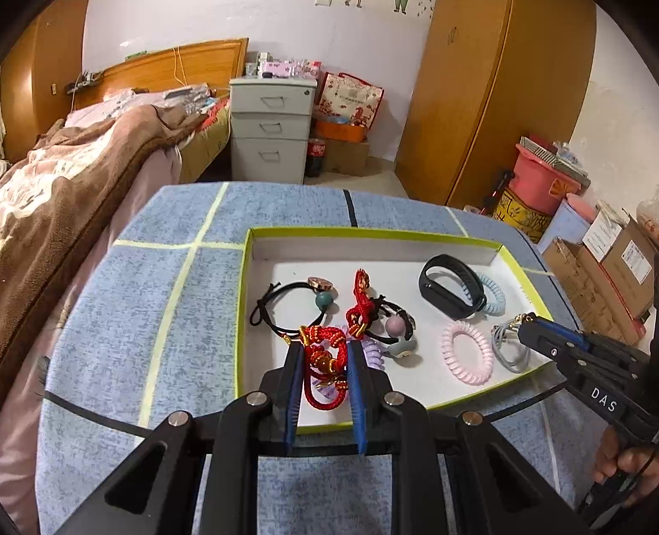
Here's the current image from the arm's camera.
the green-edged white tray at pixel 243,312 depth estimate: 15.3 cm
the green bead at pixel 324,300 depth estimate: 18.8 cm
